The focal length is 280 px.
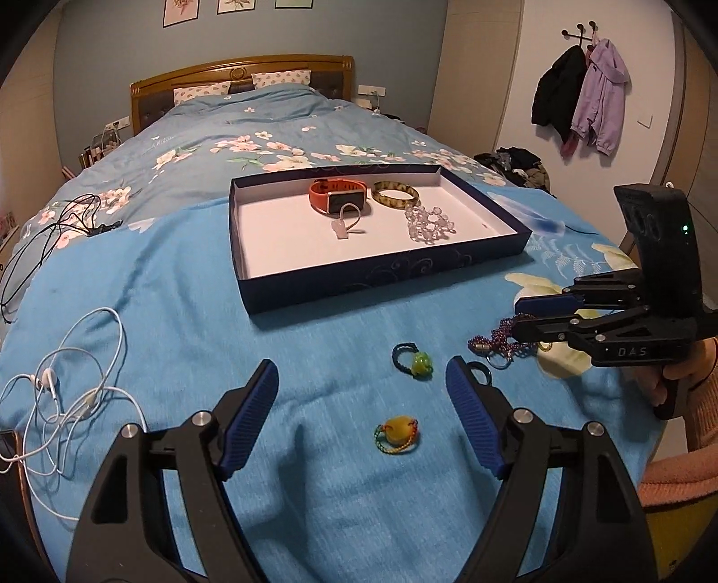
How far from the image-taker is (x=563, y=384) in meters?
0.16

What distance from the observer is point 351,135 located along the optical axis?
0.98 meters

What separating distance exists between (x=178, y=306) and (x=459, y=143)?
2.49 meters

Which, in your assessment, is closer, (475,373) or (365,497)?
(365,497)

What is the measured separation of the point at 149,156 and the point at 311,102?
115.0 centimetres

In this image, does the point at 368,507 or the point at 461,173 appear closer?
the point at 368,507

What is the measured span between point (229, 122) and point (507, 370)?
4.288 feet

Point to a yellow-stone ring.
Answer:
(397, 432)

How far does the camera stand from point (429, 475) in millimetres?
117

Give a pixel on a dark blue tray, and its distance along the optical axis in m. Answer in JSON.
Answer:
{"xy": [380, 272], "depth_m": 0.207}

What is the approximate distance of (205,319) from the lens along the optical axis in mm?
173

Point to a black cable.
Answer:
[49,237]

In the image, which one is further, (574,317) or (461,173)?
(461,173)

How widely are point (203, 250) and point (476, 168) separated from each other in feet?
2.97

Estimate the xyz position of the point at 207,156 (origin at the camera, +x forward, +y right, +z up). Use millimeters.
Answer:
(521, -362, 313)

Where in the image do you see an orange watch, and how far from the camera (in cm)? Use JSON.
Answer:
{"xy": [334, 197], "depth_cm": 27.5}

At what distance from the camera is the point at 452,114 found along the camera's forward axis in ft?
6.61

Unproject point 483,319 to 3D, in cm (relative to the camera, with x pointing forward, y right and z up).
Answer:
(20.4, 9.7, -2.3)

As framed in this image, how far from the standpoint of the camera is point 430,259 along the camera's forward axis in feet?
0.72

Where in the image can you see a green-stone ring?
(414, 361)

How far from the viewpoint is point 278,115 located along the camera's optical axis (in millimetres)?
1279

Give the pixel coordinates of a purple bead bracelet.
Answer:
[498, 343]

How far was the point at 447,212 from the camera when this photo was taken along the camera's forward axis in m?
0.33
